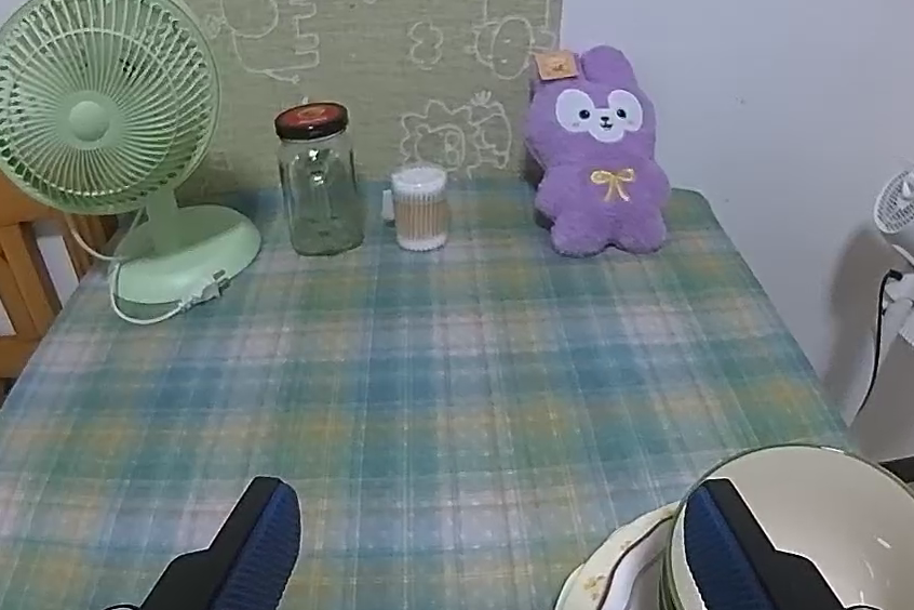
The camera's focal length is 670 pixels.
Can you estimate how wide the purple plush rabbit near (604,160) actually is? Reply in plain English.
The real-world width of the purple plush rabbit near (604,160) is close to 12.8cm.
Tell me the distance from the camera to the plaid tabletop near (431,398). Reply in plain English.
The distance from the camera to the plaid tabletop near (431,398) is 50.1cm.
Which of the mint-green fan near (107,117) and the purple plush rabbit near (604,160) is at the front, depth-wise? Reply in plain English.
Measured from the camera, the closer of the mint-green fan near (107,117) and the purple plush rabbit near (604,160) is the mint-green fan.
